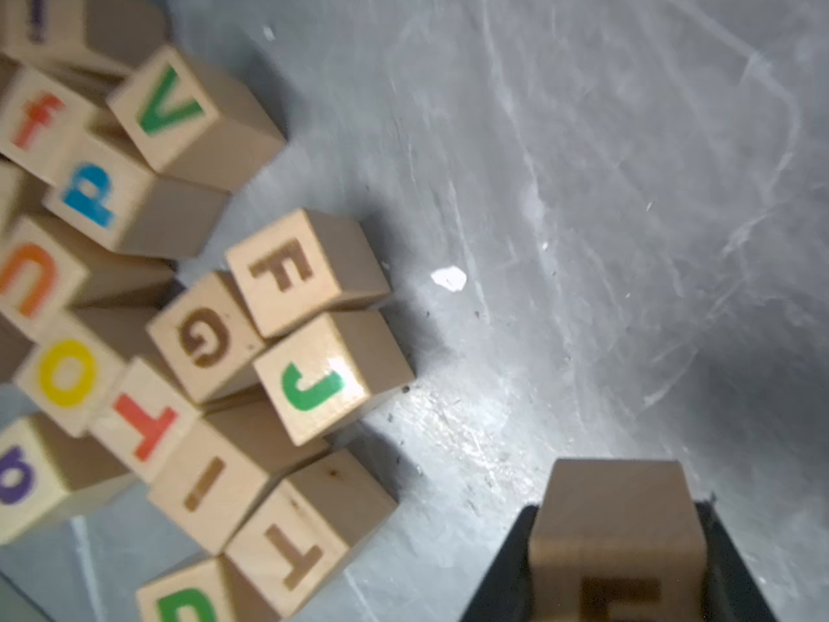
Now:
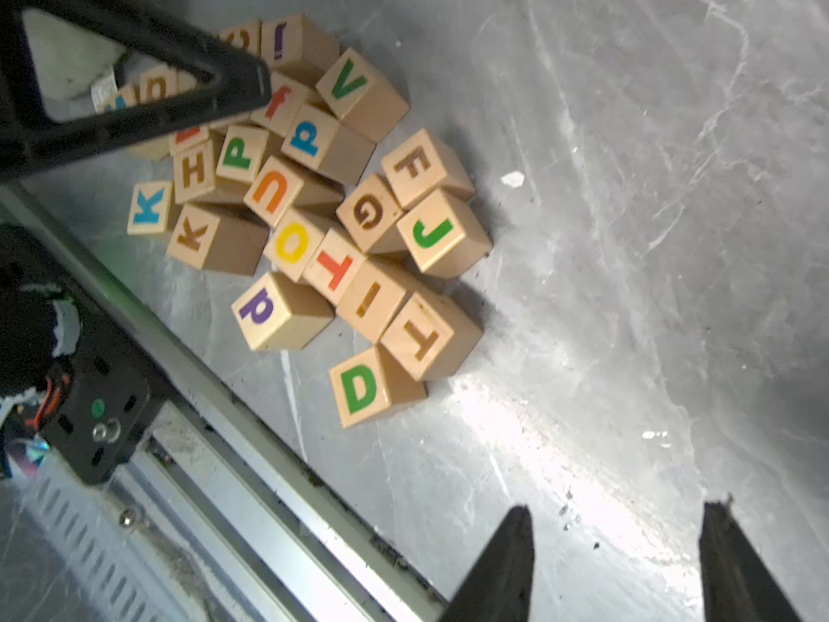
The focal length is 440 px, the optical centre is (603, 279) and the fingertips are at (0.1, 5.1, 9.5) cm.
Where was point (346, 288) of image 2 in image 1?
[165, 461]
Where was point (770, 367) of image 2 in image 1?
[796, 584]
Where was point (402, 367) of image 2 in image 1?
[262, 597]
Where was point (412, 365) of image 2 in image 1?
[279, 596]
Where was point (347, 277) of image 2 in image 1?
[167, 441]
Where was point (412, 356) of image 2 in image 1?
[278, 581]
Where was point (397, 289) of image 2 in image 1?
[253, 471]
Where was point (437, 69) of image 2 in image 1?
[333, 86]
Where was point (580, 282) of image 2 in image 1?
[544, 443]
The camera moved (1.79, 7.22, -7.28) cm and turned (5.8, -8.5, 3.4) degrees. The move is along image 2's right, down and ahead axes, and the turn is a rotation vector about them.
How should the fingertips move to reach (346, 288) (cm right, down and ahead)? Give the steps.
Same point in image 1: (165, 461)
Lens distortion: small
Corrected for the turn = (165, 461) rotated by (-5.8, 8.5, -3.4) degrees = (274, 512)
Shift in y = 512 − 288 = 224 px
Pixels from centre = 512 − 279 = 233 px
Depth = (focal length × move down − pixels from centre × move ahead) / shift = (440 × 7.22 − 233 × (-7.28)) / 224 = (3176.8 − (-1696.24)) / 224 = 4873.04 / 224 = 21.8 cm
Right of the camera = (x − centre x) × depth / focal length = (346 − 603) × 21.8 / 440 = -12.7 cm
Down from the camera = (y − centre y) × depth / focal length = (288 − 279) × 21.8 / 440 = 0.4 cm
From the fingertips = (right, down, depth) − fingertips = (-12.7, 0.4, 21.8) − (0.1, 5.1, 9.5) = (-12.8, -4.7, 12.3) cm
Between the fingers? no
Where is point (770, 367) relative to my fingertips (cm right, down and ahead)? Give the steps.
Same point in image 1: (796, 584)
Lens distortion: small
Corrected for the turn = (796, 584) rotated by (-5.8, 8.5, -3.4) degrees = (924, 671)
Shift in y = 671 − 367 = 304 px
Pixels from centre = 671 − 279 = 392 px
Depth = (focal length × move down − pixels from centre × move ahead) / shift = (440 × 7.22 − 392 × (-7.28)) / 304 = (3176.8 − (-2853.76)) / 304 = 6030.56 / 304 = 19.8 cm
Right of the camera ≈ 7.5 cm
Down from the camera ≈ 3.7 cm
From the fingertips = (right, down, depth) − fingertips = (7.5, 3.7, 19.8) − (0.1, 5.1, 9.5) = (7.4, -1.4, 10.3) cm
Between the fingers? no
